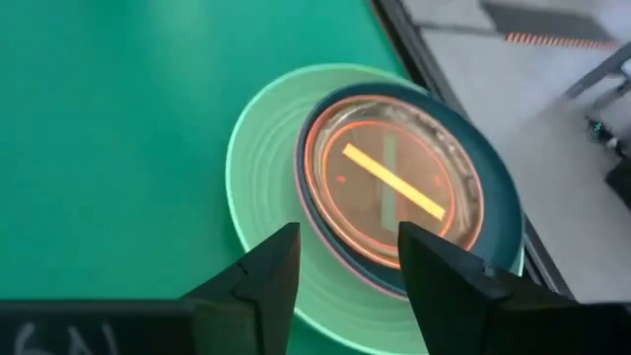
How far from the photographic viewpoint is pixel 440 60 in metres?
1.966

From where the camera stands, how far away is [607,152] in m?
1.973

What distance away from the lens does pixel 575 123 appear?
2033 mm

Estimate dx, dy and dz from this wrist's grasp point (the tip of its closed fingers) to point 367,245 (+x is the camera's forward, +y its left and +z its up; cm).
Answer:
(11.3, -2.5, -2.7)

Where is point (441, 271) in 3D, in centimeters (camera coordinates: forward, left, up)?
(7.6, -3.0, -2.2)

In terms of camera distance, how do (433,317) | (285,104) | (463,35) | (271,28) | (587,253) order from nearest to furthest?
1. (433,317)
2. (285,104)
3. (271,28)
4. (587,253)
5. (463,35)

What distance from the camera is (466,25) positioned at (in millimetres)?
2272

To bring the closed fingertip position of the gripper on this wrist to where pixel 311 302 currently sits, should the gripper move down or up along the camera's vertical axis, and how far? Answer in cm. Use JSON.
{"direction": "down", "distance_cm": 5.7}

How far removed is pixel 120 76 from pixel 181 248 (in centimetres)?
17.3

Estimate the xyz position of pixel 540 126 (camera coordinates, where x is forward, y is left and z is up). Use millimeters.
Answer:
(1921, -1360, 322)

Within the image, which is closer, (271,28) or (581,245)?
(271,28)

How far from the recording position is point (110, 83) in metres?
0.281

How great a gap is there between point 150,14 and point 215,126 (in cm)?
15.8

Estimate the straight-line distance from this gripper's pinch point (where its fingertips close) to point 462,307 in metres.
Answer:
0.047

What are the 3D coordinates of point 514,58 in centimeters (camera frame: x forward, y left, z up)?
(222.3, -138.8, 85.1)

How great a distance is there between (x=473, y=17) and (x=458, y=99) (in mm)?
976

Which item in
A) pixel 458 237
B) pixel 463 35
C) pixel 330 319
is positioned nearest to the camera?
pixel 330 319

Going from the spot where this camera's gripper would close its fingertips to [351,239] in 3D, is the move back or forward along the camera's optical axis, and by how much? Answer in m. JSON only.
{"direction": "forward", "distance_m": 0.110}

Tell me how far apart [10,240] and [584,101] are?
2917 mm

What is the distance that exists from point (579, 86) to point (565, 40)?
2.229 ft

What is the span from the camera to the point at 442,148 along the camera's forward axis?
0.297m

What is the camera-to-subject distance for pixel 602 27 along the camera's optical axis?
2.877 meters

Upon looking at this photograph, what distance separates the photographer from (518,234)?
0.256 m

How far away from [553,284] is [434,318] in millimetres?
300

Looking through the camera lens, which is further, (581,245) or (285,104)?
(581,245)

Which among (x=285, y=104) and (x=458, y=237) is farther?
(x=285, y=104)

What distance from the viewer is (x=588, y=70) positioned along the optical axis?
95.83 inches
